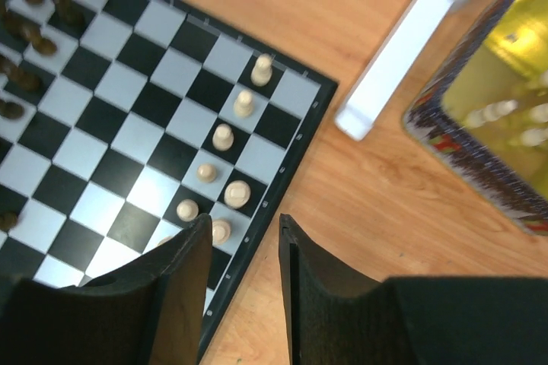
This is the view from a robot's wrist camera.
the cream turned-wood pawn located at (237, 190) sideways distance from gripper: 1.0 centimetres left
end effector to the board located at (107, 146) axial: 10.6 centimetres
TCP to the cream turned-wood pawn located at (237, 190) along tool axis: 7.1 centimetres
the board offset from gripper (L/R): 11.4 centimetres left
